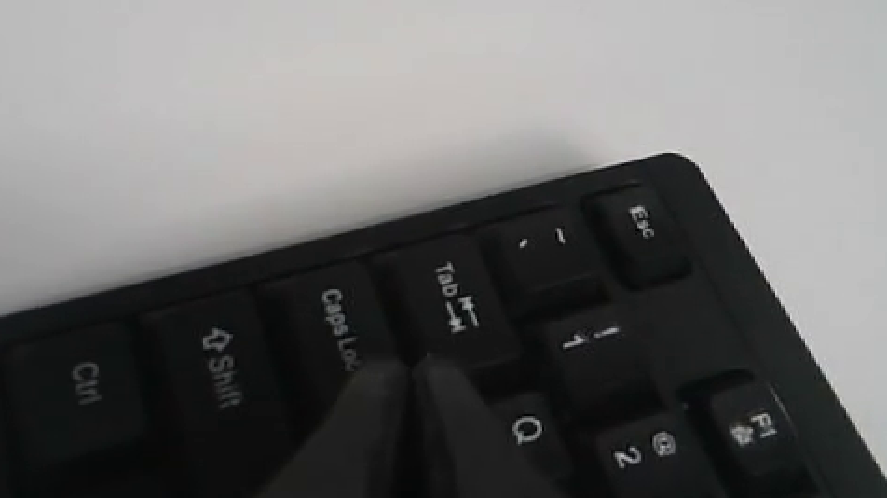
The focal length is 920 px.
Seen from the gripper's frame, the fingertips reach the keyboard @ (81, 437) by moving 4 cm to the left, 0 cm up and 1 cm forward.
Seen from the gripper's frame, the fingertips reach the key @ (75, 387) by moving 5 cm to the left, 1 cm up and 1 cm forward.
